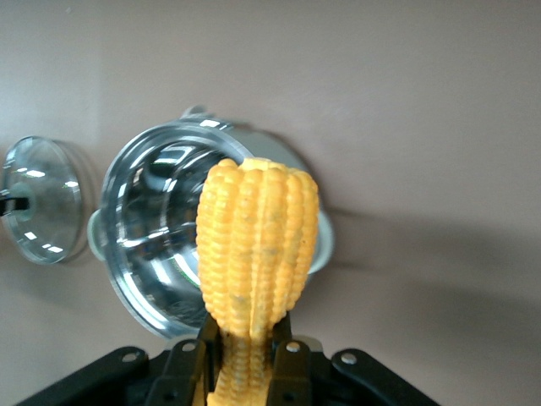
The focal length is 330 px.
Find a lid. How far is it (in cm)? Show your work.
Pixel: (40, 175)
Edges: (43, 138), (43, 263)
Span in pixels = 263 - 138 = 125 px
Real span ≈ 24.8 cm
Distance = focal length × real span / span in pixels = 330 × 24.8 / 125 = 65.5 cm
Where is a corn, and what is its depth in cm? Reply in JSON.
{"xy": [258, 207], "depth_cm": 12.3}
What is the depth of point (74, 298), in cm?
63.5
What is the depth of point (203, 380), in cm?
10.9
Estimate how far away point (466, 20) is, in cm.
33.2
